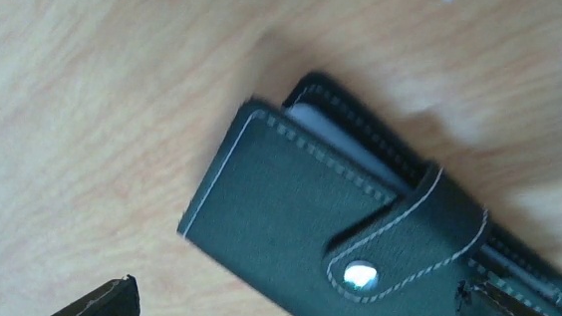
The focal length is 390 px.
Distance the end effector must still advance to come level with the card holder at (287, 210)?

2.1 centimetres.

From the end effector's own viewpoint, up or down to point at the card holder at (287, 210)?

Up.

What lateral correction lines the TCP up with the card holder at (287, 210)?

Left: 0.3 centimetres.

